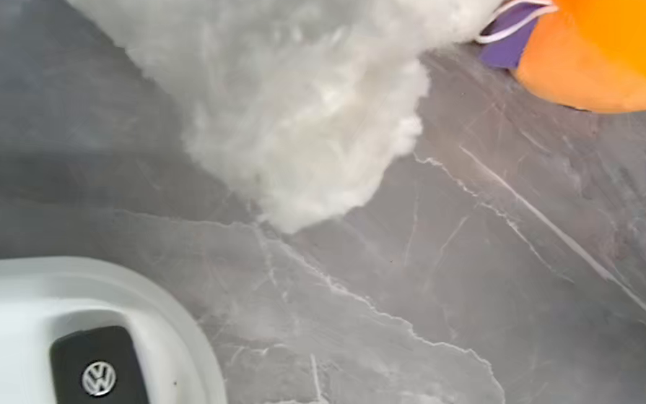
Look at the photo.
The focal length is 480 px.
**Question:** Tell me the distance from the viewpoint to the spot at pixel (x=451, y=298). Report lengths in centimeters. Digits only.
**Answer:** 26.3

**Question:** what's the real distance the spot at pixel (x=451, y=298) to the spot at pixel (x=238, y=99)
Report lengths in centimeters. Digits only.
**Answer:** 18.4

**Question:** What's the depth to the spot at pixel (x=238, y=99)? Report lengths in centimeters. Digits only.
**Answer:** 12.0

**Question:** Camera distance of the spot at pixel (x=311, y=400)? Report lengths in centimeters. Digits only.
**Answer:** 22.4

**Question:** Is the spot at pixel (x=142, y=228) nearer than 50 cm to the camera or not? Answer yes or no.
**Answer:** yes

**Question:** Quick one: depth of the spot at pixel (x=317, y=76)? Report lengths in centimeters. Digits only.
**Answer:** 11.5

